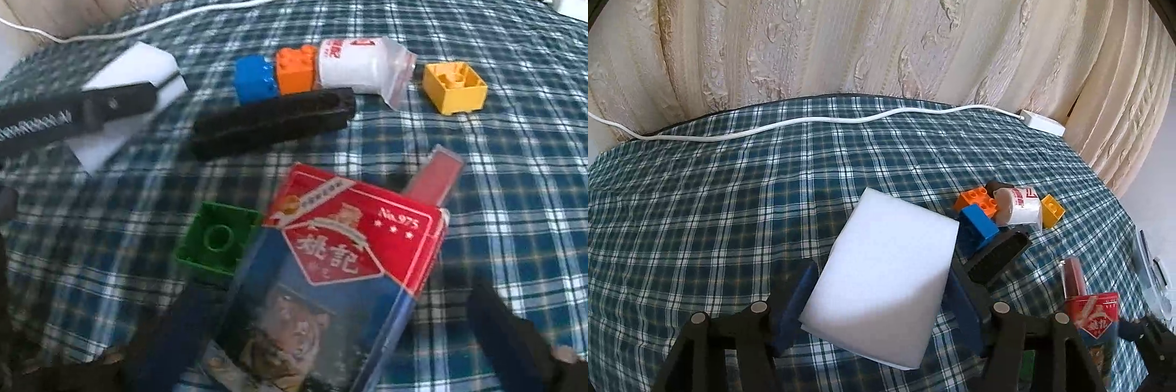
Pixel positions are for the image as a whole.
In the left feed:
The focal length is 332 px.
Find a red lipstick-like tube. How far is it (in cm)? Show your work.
Position in the image: (439, 175)
Edges: (419, 169), (451, 187)
Span in pixels = √((451 − 419)² + (187 − 169)²) = 37 px
Real span ≈ 1.7 cm
Depth = focal length × real span ÷ span in pixels = 332 × 1.7 ÷ 37 = 15.3 cm
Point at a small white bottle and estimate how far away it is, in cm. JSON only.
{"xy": [366, 67], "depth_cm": 18.7}
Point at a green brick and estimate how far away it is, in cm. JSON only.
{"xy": [216, 242], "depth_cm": 13.4}
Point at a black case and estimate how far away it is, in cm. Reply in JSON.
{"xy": [275, 124], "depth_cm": 18.3}
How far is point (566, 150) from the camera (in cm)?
17.7
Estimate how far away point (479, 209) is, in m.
0.15
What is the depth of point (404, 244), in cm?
9.7
